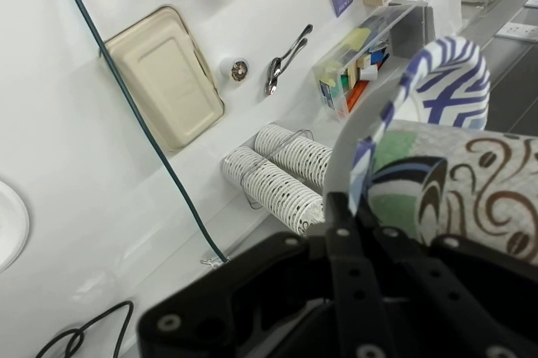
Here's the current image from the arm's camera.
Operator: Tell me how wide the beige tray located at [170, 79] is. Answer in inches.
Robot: 5.5 in.
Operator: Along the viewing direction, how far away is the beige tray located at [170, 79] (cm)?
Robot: 61.6 cm.
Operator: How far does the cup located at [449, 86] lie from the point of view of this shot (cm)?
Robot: 21.2 cm.
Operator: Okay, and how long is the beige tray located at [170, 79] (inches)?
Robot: 8.5 in.
